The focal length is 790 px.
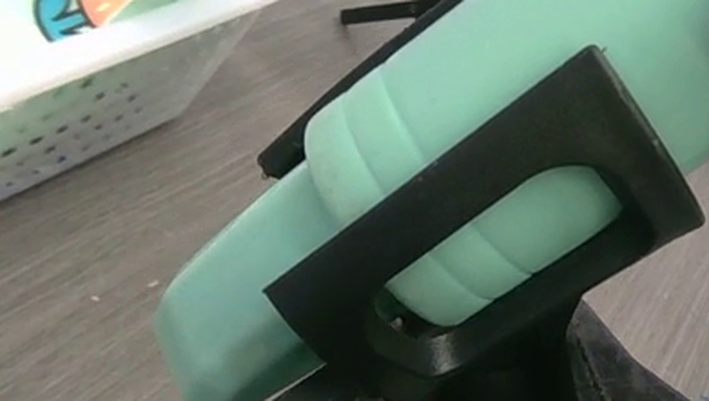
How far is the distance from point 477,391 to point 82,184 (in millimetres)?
273

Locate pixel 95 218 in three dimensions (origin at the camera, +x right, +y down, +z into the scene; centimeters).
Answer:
(-10.0, 0.8, 33.4)

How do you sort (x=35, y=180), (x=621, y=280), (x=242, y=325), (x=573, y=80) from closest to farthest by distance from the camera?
(x=573, y=80), (x=242, y=325), (x=35, y=180), (x=621, y=280)

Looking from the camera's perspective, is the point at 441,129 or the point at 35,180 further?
the point at 35,180

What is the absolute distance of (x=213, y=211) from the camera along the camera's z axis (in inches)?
14.01

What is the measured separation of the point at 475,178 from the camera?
0.076 m

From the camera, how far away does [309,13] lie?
493 mm

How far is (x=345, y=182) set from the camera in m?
0.083

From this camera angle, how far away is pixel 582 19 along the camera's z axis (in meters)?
0.074

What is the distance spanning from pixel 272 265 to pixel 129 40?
0.177 m

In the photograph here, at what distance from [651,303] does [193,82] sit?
261 mm

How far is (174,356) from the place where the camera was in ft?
0.333

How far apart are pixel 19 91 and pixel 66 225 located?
113 millimetres

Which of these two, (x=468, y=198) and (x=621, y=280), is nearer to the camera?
(x=468, y=198)

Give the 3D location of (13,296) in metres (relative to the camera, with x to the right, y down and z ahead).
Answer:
(-0.117, 0.034, 0.298)

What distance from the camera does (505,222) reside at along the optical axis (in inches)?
3.13

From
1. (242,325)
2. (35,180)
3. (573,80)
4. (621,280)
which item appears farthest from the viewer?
(621,280)

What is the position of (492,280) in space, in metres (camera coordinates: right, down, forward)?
(0.015, 0.009, 0.083)

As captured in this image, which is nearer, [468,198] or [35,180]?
[468,198]

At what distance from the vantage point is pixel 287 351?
0.311ft

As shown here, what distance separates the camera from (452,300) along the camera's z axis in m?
0.085

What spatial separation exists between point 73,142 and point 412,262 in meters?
0.260

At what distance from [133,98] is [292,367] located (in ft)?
0.785
